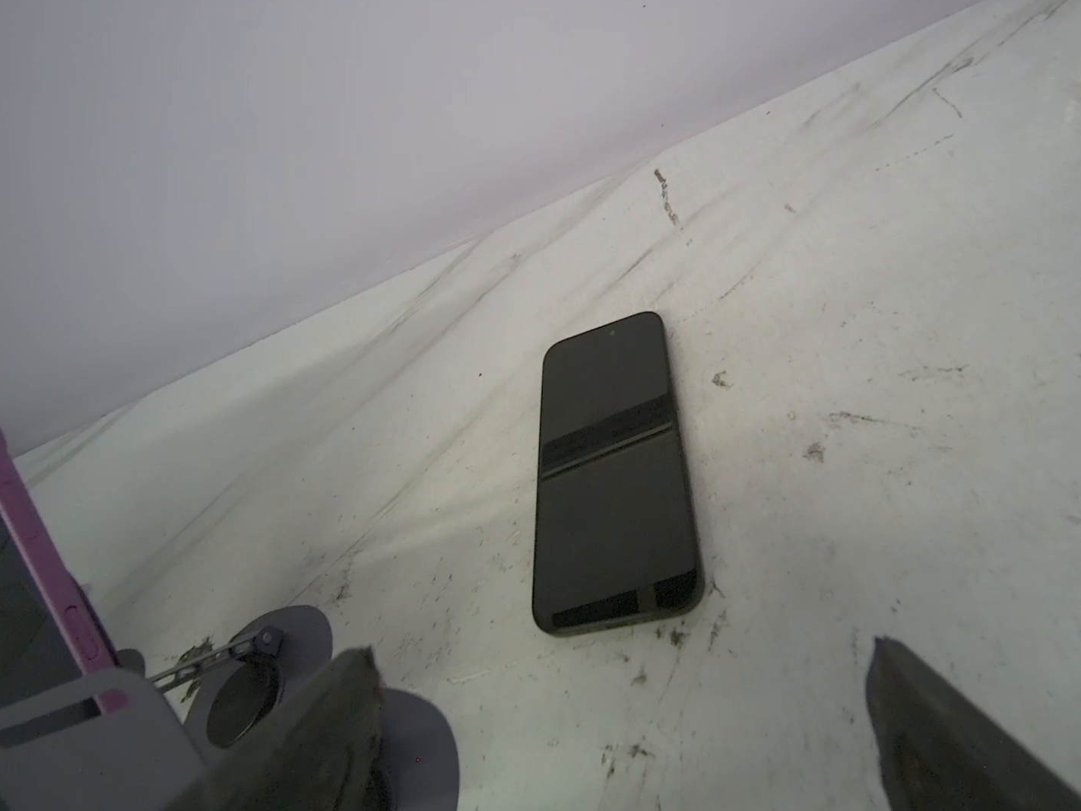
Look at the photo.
How far should the jaws open to grab the phone at (616, 551)?
About 7.1 centimetres
i need the depth for the phone at (616, 551)
About 21.0 centimetres
